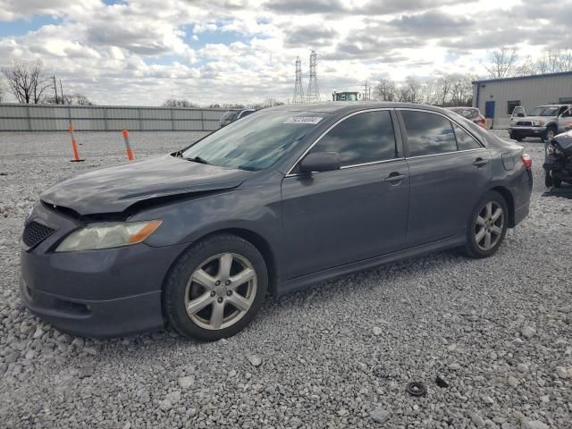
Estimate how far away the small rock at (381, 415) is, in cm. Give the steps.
Edge pixels: (370, 415), (389, 415)
Real size ≈ 10.3 cm
Apparent size = 389 - 370 = 19 px
Focal length ≈ 460 px
Distance from the camera = focal length × real size / apparent size = 460 × 10.3 / 19 = 249.4 cm
